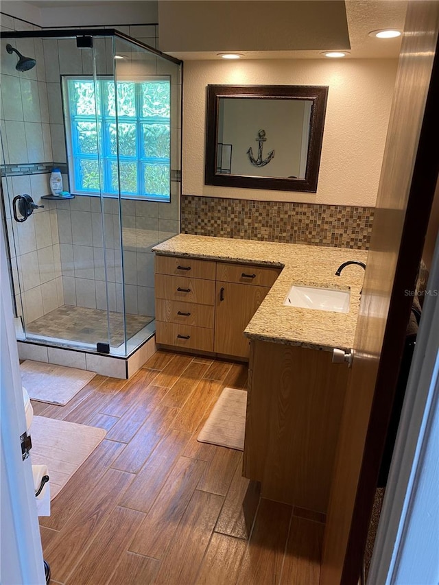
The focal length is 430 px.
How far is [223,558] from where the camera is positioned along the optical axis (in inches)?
71.9

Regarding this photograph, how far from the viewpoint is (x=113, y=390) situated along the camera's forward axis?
304 centimetres

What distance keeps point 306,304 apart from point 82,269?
2012 mm

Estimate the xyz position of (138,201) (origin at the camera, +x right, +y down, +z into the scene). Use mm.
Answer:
(-637, -715, 3387)

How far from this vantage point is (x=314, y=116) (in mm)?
3242

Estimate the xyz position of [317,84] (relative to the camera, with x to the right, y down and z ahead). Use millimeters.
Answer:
(724, -1533, 3176)

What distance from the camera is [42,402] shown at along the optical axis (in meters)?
2.87

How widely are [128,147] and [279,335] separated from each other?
2.02 meters

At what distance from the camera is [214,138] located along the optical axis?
3492 mm

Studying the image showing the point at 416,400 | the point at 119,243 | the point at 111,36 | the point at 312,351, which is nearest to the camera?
the point at 416,400

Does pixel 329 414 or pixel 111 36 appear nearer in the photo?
pixel 329 414

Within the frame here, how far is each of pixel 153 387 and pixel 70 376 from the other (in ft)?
2.08

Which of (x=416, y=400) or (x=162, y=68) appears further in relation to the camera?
(x=162, y=68)

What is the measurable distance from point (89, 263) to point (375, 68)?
2.60 metres

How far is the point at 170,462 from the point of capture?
2.37m

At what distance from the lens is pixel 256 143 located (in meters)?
3.38

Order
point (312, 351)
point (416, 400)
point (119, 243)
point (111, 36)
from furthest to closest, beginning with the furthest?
point (119, 243)
point (111, 36)
point (312, 351)
point (416, 400)

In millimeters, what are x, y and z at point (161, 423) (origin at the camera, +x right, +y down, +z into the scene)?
(-361, 816, 2691)

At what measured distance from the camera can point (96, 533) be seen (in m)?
1.92

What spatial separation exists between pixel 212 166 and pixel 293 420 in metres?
2.31

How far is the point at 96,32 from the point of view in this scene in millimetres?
2625

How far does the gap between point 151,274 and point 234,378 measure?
43.3 inches

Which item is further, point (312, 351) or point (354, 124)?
point (354, 124)
